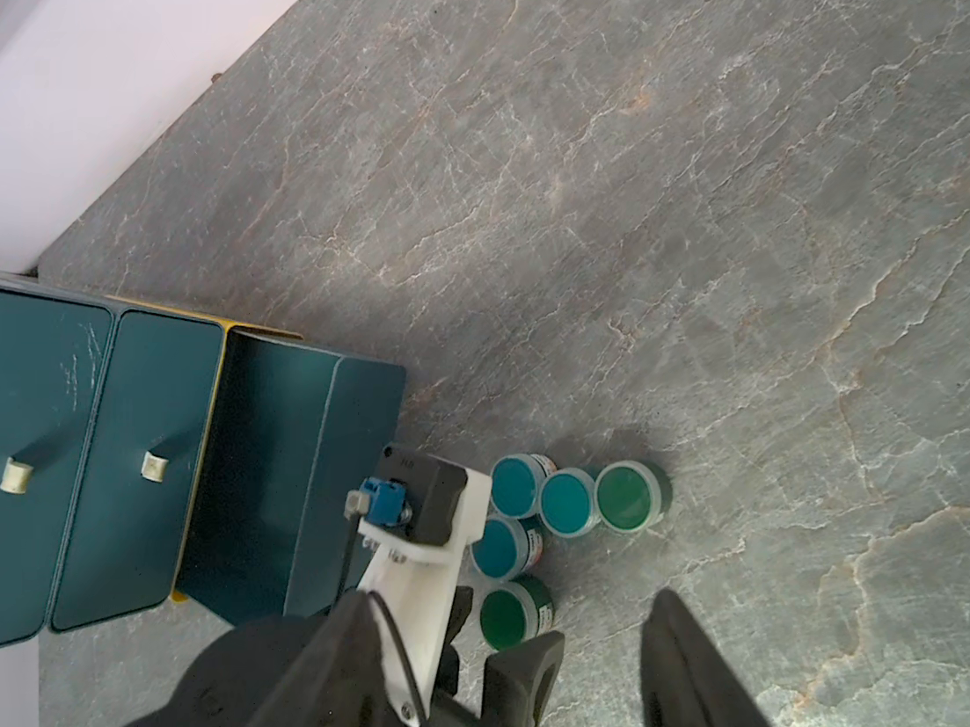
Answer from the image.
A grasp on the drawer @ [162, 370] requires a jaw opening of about 69 millimeters.
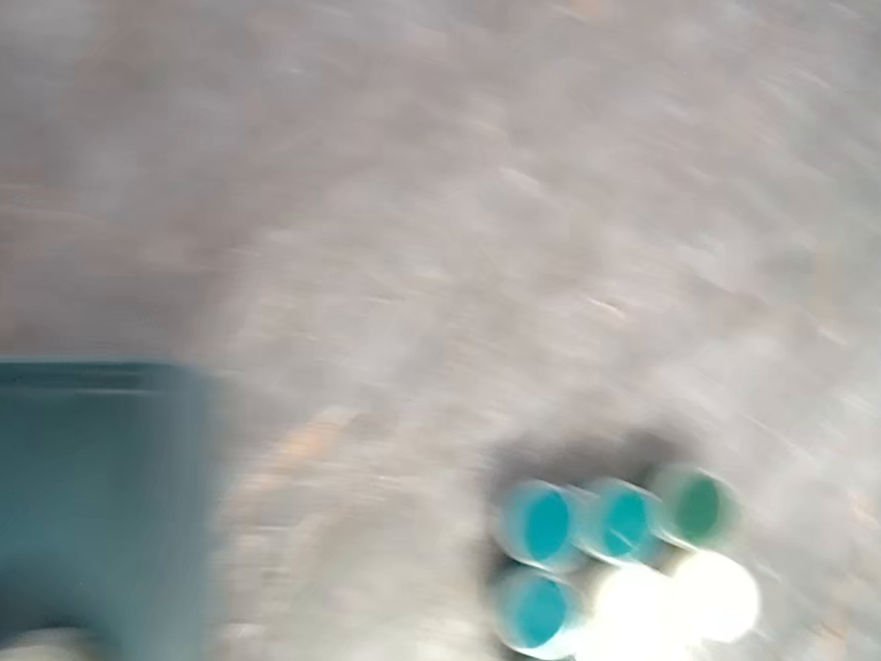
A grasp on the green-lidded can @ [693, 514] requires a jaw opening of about 35 millimeters.
